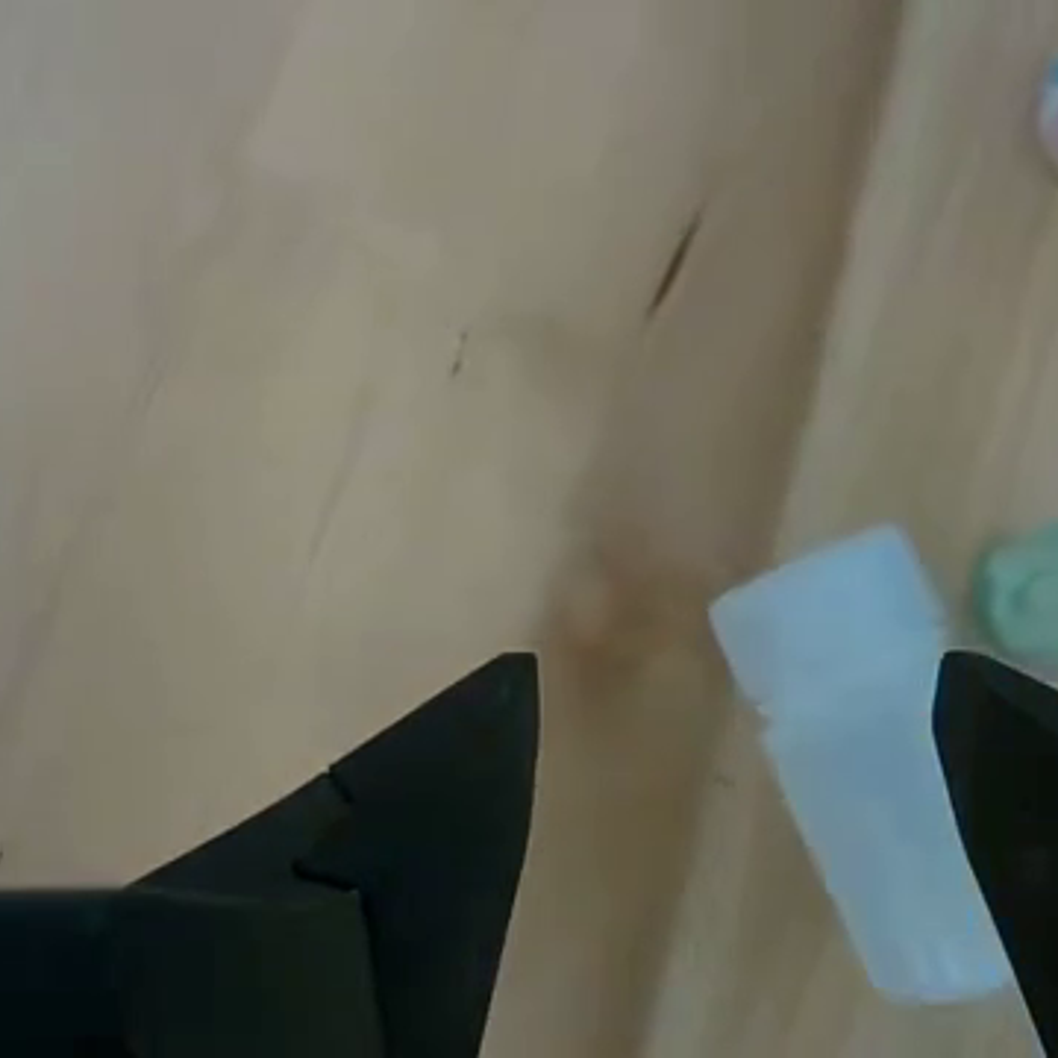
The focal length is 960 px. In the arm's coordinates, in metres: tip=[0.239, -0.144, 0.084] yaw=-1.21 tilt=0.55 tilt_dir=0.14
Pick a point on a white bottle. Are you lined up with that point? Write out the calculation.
White bottle: pixel (830, 630)
Where the gripper would land: (635, 711)
Error right in the picture ≈ 0.026 m
Error up in the picture ≈ 0.013 m
Picture right, in the arm's axes = (cos(yaw), sin(yaw)) = (cos(-1.21), sin(-1.21)) = (0.353, -0.936)
Picture up, in the arm's axes = (-sin(yaw), cos(yaw)) = (0.936, 0.353)
Move = error right · picture right + error up · picture up = 0.026 · (0.353, -0.936) + 0.013 · (0.936, 0.353) = (0.021, -0.020) m
Target = tip + move = (0.239, -0.144) + (0.021, -0.020) = (0.260, -0.164) m
Length of the move = √(0.021² + (-0.020)²) = 0.029 m
Lined up (within 0.02 m)? 0.029 ≥ 0.02, so no
